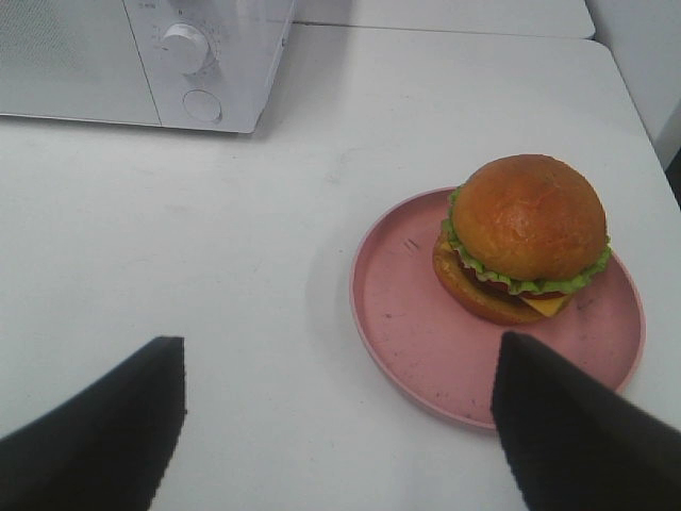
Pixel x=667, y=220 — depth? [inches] About 18.9 inches from the camera.
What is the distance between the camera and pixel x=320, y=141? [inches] Estimated at 21.5 inches.
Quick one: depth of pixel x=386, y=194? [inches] It's roughly 19.5 inches from the lens.
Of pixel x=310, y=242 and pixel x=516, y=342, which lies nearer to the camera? It's pixel x=516, y=342.
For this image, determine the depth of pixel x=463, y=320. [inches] 15.8 inches.
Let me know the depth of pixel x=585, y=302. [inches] 16.2 inches from the camera.
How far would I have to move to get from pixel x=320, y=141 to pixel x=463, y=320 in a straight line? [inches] Around 9.6 inches, point to point.
